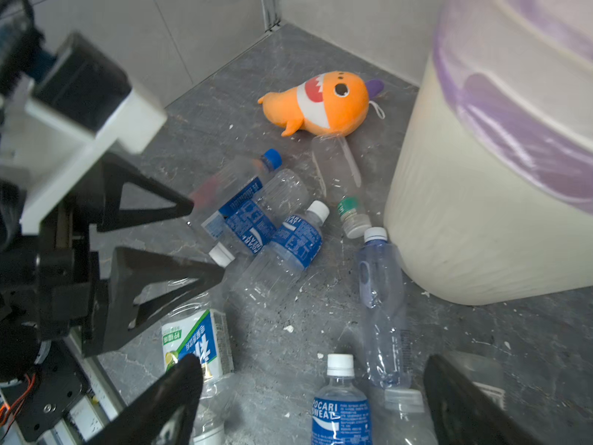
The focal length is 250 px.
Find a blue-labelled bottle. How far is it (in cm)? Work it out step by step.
Position in the image: (341, 417)
Endpoints: (314, 399), (367, 399)
Apparent span = 367 - 314 = 53 px
Real span ≈ 5.6 cm
Depth = focal length × real span / apparent span = 250 × 5.6 / 53 = 26.4 cm
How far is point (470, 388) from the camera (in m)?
0.071
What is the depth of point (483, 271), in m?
0.232
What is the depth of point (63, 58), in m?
0.106
